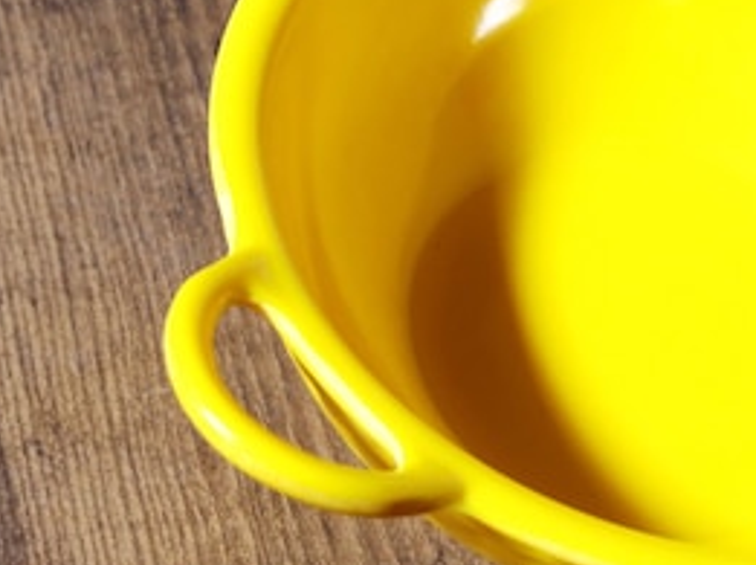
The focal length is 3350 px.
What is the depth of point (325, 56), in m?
0.654
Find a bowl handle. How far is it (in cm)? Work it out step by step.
Pixel: (262, 438)
Edges: (169, 311), (409, 514)
Apparent span = sqrt((409 - 169)^2 + (514 - 311)^2) = 314 px
Actual span ≈ 5.5 cm
Depth = focal length * actual span / apparent span = 3350 * 5.5 / 314 = 58.7 cm
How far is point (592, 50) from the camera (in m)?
0.708
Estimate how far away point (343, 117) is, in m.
0.666
